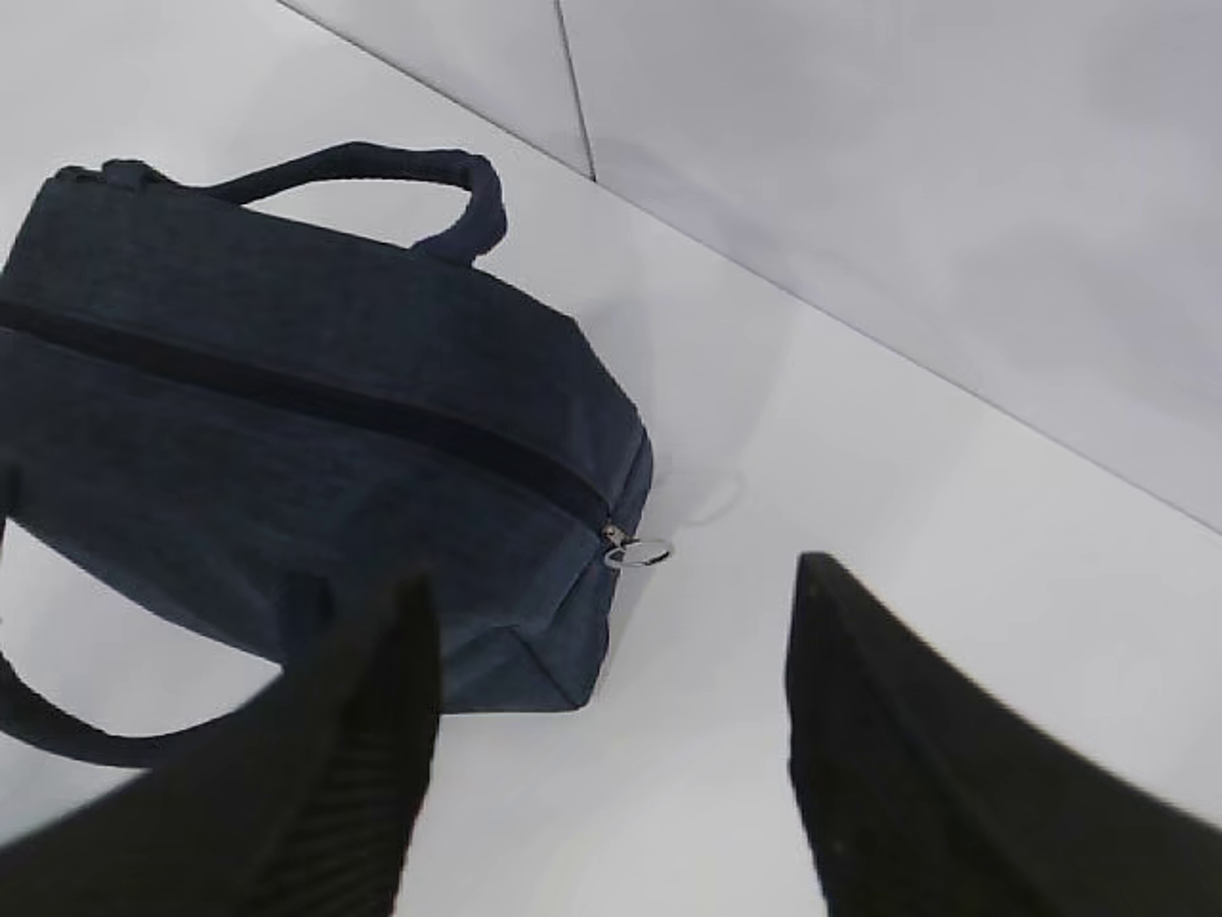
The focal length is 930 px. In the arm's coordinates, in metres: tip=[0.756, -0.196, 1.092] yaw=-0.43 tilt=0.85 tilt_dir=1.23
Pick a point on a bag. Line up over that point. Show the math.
Bag: at (252, 402)
Going straight down, the gripper lands at: (664, 773)
Error right in the picture: about -0.118 m
Error up in the picture: about 0.099 m
Picture right, in the arm's axes = (cos(yaw), sin(yaw)) = (cos(-0.43), sin(-0.43)) = (0.909, -0.417)
Picture up, in the arm's axes = (-sin(yaw), cos(yaw)) = (0.417, 0.909)
Move = error right * picture right + error up * picture up = -0.118 * (0.909, -0.417) + 0.099 * (0.417, 0.909) = (-0.066, 0.139) m
Goal = tip + move = (0.756, -0.196) + (-0.066, 0.139) = (0.690, -0.057) m
Length of the move = sqrt((-0.066)^2 + 0.139^2) = 0.154 m
Lined up before the move (within 0.02 m)? 0.154 >= 0.02, so no
